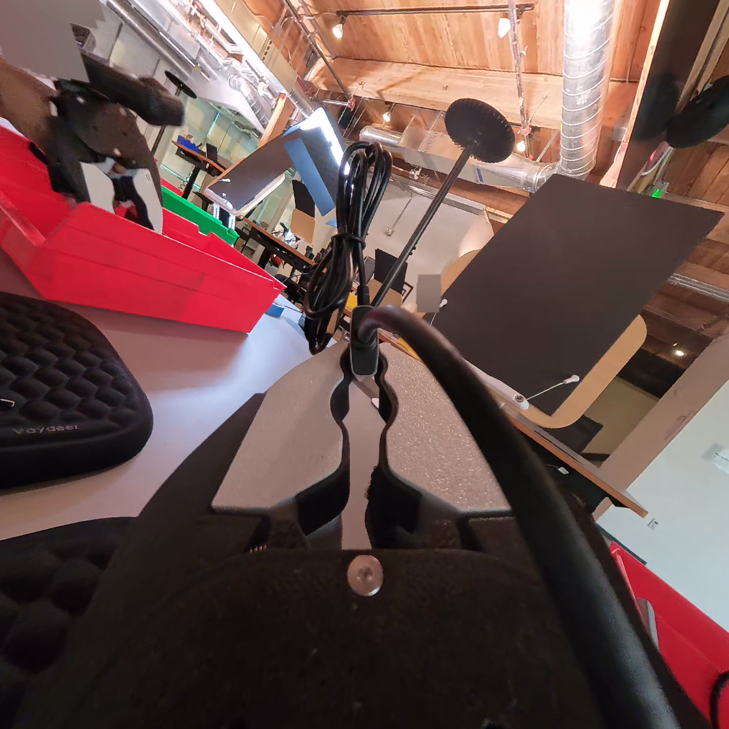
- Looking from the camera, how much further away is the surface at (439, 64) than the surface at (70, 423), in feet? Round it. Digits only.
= 11
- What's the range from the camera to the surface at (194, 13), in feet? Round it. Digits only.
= 15
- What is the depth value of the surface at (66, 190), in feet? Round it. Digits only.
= 1
